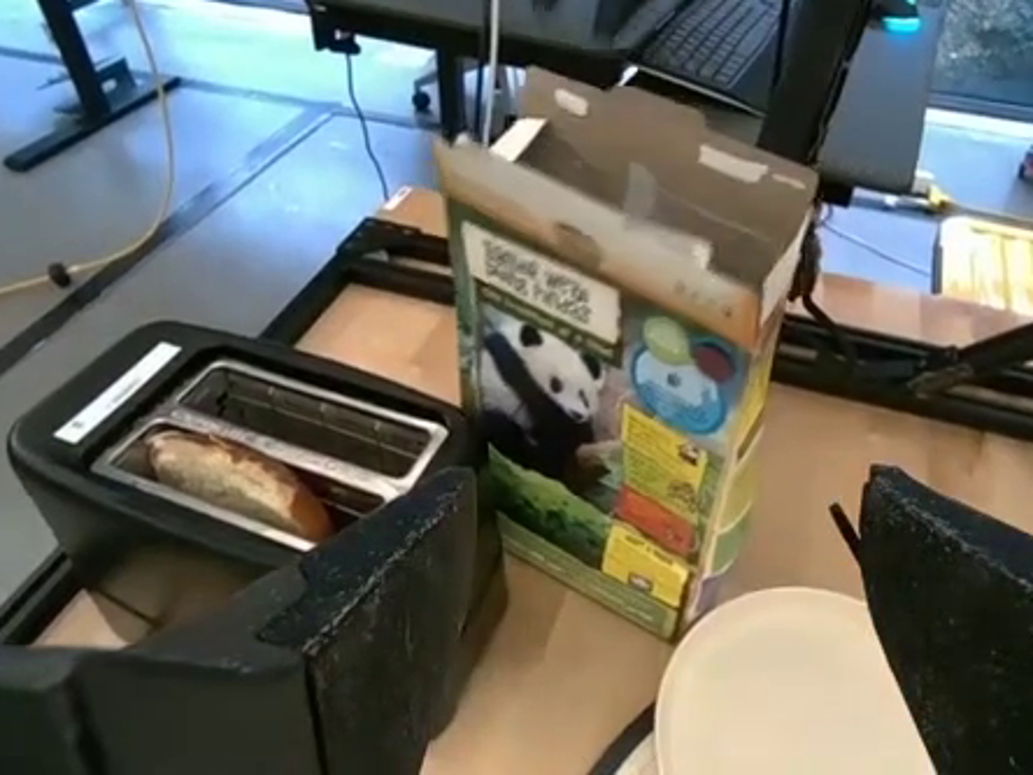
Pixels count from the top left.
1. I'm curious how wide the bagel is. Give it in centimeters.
3.0 centimetres
